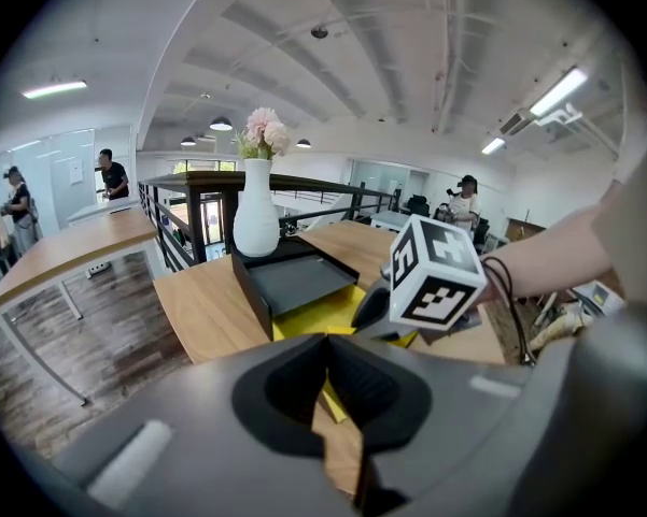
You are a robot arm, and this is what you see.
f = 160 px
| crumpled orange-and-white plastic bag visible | no |
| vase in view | yes |
